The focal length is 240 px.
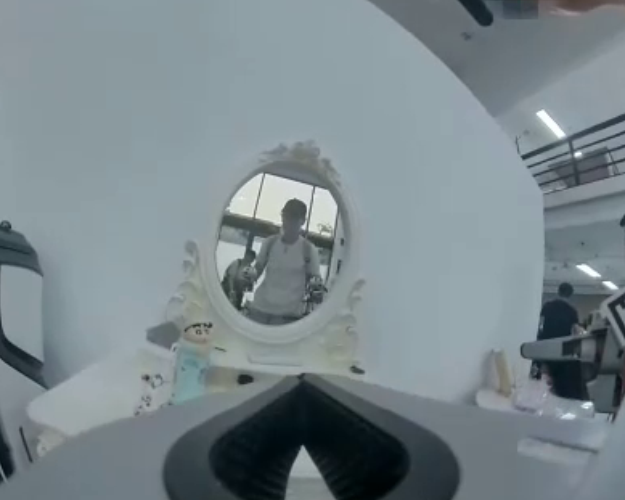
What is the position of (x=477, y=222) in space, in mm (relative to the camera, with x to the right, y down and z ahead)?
(833, -142, 1109)

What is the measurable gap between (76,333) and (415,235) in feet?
4.279

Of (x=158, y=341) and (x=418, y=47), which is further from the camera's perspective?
(x=418, y=47)

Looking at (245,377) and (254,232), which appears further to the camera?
(254,232)

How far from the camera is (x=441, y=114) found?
3.665 ft

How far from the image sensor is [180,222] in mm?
716

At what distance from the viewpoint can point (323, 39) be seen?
0.967 m

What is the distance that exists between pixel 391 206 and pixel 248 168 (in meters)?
0.571

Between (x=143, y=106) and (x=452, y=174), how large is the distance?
135.8 centimetres

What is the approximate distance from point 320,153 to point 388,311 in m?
0.655

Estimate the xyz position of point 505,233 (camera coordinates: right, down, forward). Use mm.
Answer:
(1071, -97, 1173)

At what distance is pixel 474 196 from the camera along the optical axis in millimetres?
1121

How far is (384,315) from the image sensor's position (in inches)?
35.45

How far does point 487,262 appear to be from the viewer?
1.106 meters

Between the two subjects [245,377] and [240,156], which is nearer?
[245,377]

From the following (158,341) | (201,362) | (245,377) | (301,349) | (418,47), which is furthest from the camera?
(418,47)

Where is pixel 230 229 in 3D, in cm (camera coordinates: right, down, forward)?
(-27.6, -7.3, 79.2)

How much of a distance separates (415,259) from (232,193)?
0.754 metres

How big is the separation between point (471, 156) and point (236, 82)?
1.192m

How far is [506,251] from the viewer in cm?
116.5

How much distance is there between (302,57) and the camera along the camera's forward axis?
36.28 inches

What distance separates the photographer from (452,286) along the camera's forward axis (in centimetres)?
101.6

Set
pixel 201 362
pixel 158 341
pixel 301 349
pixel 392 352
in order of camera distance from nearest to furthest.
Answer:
pixel 201 362
pixel 158 341
pixel 301 349
pixel 392 352
